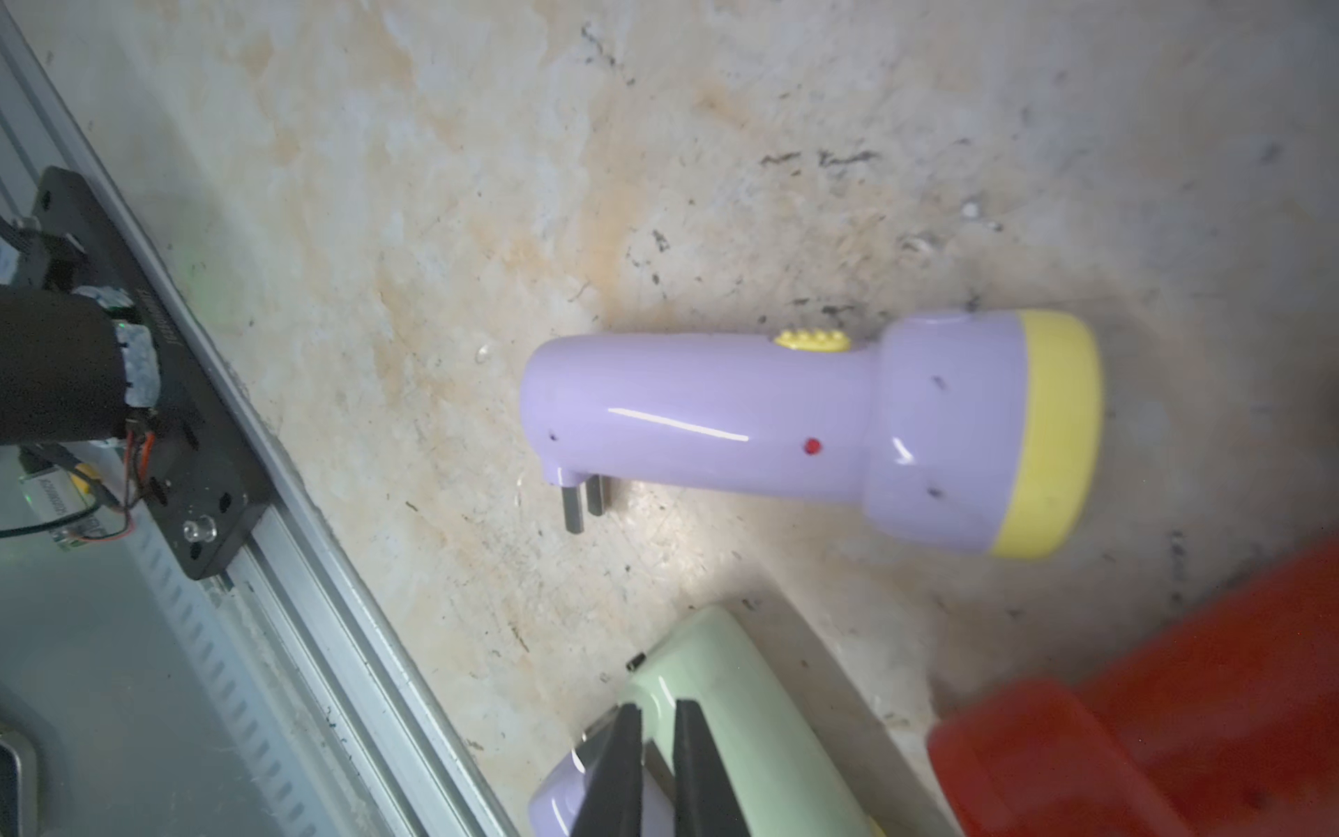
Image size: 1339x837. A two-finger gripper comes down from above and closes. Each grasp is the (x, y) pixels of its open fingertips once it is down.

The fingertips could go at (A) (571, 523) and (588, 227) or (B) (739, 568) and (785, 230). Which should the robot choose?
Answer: B

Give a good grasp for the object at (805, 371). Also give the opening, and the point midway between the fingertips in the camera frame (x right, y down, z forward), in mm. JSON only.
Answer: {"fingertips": [[750, 522], [763, 287]], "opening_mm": 58, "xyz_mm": [25, -9, 124]}

